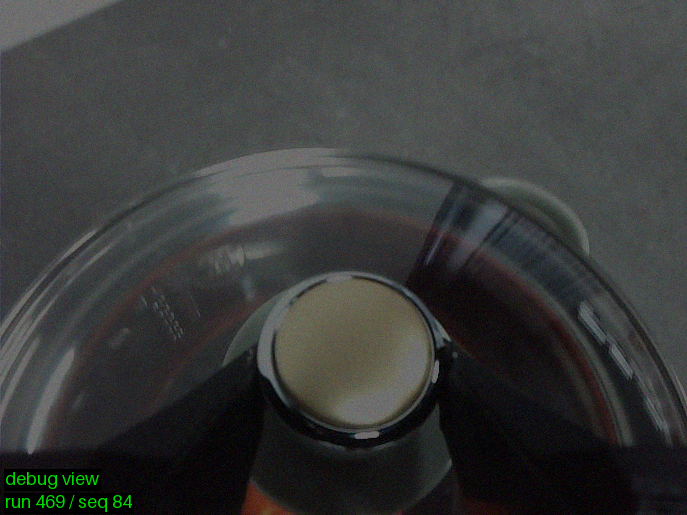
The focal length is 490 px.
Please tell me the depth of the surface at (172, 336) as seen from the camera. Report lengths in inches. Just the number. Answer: 8.3
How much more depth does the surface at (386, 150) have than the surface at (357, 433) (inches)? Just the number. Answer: 12.5
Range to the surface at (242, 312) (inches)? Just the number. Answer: 8.6
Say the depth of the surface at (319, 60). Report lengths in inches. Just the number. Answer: 19.3
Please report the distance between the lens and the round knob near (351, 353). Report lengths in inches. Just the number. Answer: 4.7
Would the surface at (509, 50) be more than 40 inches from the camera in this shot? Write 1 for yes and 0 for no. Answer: 0
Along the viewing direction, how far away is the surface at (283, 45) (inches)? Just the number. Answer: 19.7
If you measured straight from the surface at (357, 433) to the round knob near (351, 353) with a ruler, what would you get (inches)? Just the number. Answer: 0.7
